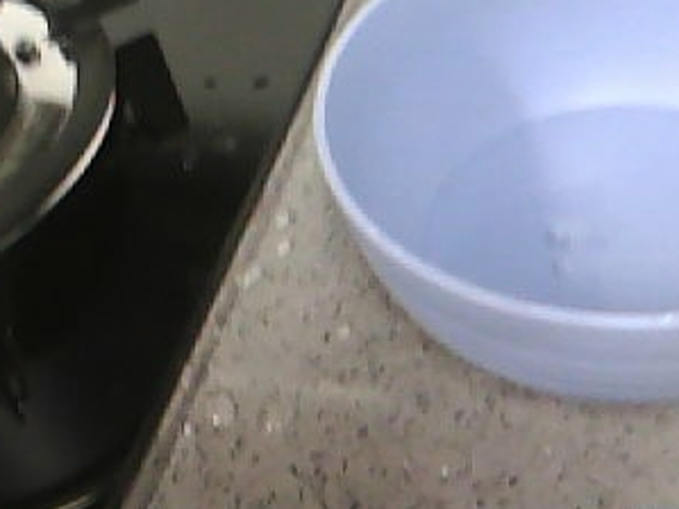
[request] Estimate the distance from the camera to the spot at x=607, y=273.
[reply] 30.4 cm
[request] How much distance separates the camera from the spot at x=346, y=3?
[reply] 42.0 cm
[request] Find which of the spot at x=425, y=223 and the spot at x=346, y=10 lies farther from the camera.
[reply] the spot at x=346, y=10
[request] depth from camera for the spot at x=271, y=266
[reply] 33.8 cm
